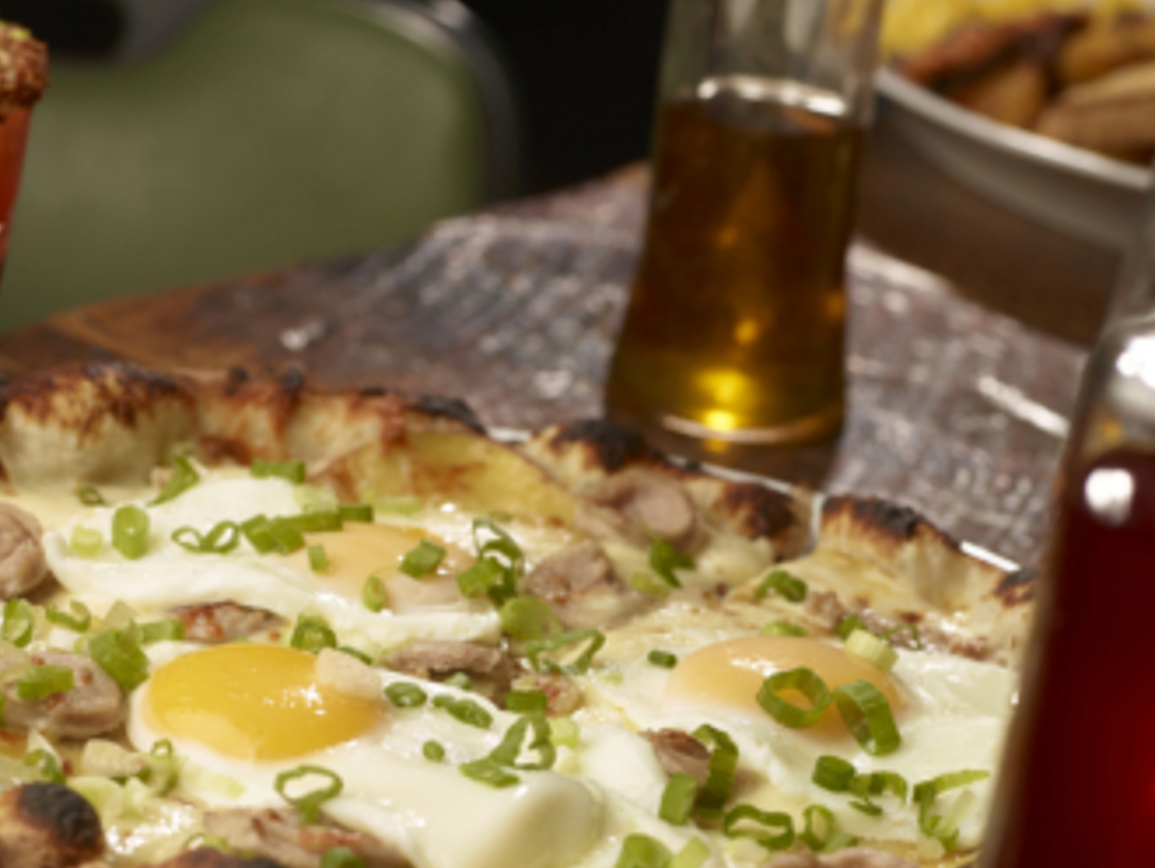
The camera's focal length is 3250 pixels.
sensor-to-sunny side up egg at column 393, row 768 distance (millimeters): 612
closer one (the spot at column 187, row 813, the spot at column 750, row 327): spot at column 187, row 813
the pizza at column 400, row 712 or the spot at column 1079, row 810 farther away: pizza at column 400, row 712
